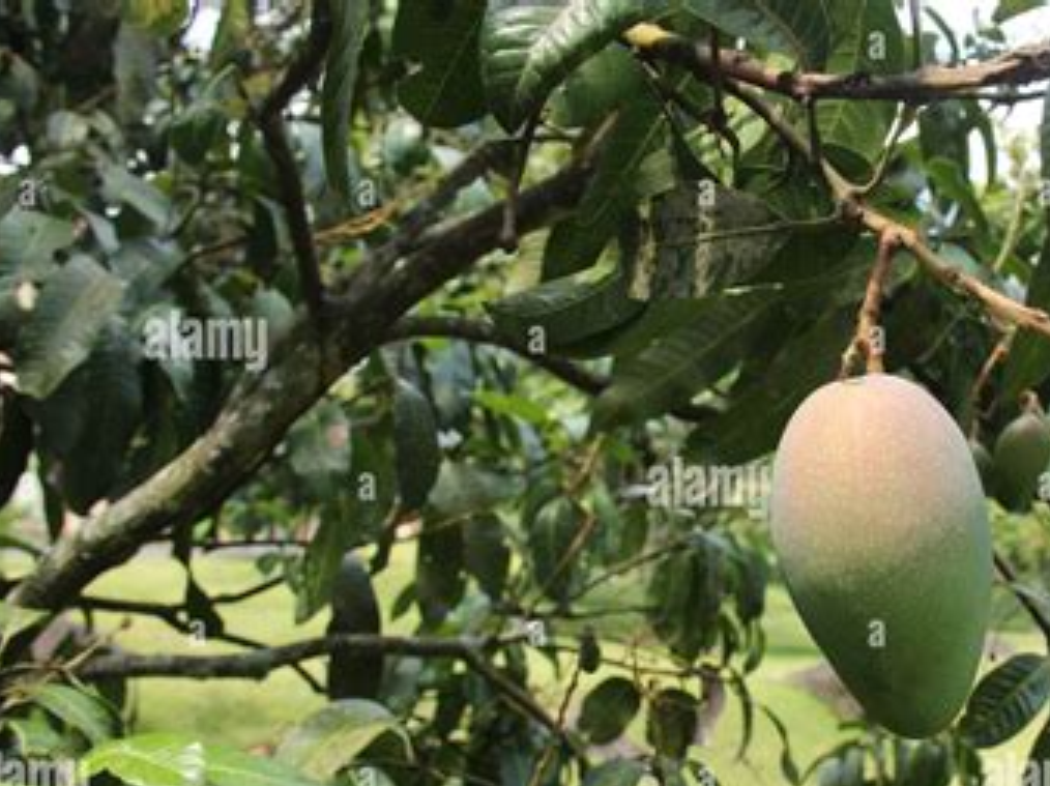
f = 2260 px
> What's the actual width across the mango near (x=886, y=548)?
84 mm.
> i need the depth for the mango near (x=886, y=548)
899 mm.
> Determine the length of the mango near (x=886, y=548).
145 mm.
